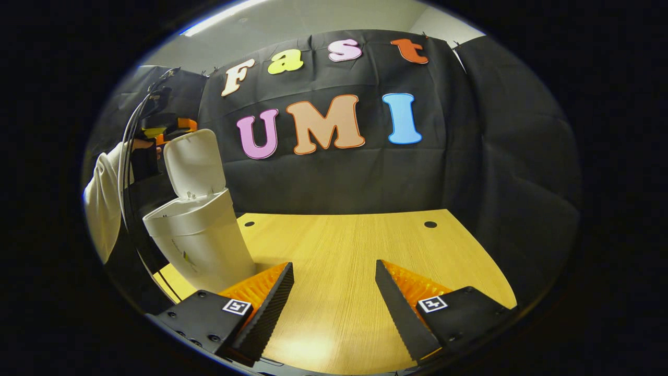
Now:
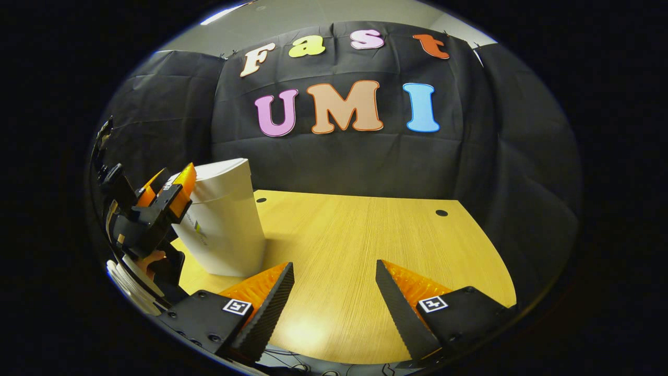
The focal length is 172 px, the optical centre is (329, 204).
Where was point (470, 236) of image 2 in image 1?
[462, 245]
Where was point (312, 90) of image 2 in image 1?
[292, 108]
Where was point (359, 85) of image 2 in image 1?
[338, 100]
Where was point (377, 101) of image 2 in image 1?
[357, 116]
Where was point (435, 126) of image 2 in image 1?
[417, 136]
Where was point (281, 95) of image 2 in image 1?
[261, 115]
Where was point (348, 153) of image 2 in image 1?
[331, 172]
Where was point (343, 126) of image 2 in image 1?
[325, 145]
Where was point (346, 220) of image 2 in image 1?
[333, 240]
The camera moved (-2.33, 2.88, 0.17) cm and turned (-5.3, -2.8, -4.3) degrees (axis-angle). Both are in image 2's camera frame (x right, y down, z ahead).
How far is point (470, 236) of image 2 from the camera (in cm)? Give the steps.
Same point in image 1: (462, 245)
Lens distortion: too large to triangulate
Depth by eye ≈ 43.3 cm
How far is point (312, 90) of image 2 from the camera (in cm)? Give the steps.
Same point in image 1: (292, 108)
Lens distortion: too large to triangulate
Depth by eye ≈ 68.7 cm
